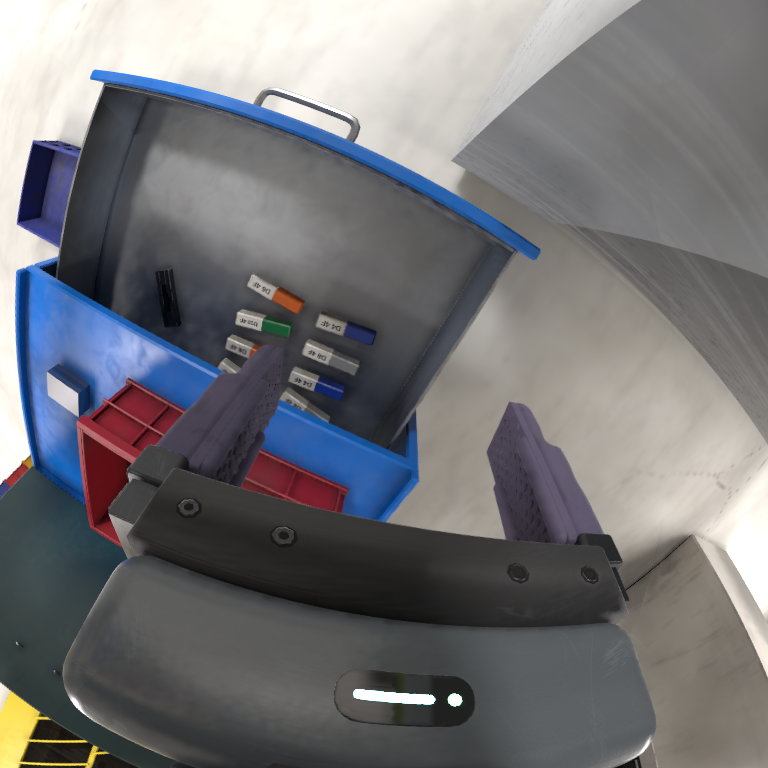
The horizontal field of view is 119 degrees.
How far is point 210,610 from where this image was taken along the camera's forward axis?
0.041 metres

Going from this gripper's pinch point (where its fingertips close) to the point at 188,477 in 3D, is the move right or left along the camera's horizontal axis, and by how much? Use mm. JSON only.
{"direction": "left", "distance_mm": 41}

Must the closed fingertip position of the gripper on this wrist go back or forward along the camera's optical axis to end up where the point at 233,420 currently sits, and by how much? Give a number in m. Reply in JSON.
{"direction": "back", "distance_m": 0.056}

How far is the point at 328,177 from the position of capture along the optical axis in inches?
17.96

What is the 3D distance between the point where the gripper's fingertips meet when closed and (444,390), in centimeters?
121.5

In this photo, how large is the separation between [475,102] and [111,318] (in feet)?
3.703

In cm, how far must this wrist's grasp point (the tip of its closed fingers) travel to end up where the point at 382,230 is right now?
40.4

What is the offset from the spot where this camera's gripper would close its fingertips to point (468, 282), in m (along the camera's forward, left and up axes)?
(0.359, -0.119, 0.156)

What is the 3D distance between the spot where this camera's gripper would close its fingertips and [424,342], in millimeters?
421

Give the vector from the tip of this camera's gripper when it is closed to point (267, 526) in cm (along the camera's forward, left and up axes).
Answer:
(-9.5, 2.3, -1.6)

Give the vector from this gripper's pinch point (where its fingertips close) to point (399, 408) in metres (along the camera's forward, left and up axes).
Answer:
(0.403, -0.020, -0.029)

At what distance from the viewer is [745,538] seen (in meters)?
1.848

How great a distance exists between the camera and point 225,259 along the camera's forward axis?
51.5cm

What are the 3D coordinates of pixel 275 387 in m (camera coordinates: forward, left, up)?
(0.141, 0.043, -0.001)

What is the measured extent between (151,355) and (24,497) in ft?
1.704

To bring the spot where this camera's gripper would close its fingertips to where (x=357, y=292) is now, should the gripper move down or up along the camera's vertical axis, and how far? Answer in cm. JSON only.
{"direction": "up", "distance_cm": 14.4}

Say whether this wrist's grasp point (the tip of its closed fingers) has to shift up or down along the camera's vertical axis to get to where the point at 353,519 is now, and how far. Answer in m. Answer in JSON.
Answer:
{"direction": "down", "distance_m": 0.017}

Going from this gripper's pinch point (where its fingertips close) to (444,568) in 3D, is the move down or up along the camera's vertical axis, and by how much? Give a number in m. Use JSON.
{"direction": "down", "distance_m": 0.024}

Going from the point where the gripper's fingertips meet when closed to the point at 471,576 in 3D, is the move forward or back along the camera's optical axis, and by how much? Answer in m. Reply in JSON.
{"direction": "back", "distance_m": 0.096}

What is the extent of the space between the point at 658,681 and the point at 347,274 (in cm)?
284.8
